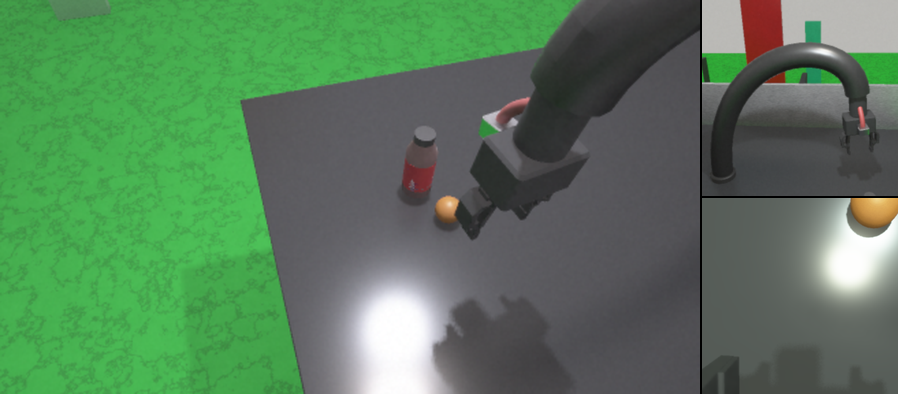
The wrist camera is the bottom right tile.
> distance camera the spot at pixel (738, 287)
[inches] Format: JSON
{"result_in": 9.5}
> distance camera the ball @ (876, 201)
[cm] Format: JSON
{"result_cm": 17.7}
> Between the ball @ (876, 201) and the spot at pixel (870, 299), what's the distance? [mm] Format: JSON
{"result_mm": 84}
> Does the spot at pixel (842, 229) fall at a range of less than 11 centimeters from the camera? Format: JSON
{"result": false}
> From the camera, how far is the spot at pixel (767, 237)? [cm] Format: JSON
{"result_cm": 23.3}
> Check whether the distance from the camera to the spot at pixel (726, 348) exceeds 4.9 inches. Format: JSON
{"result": true}
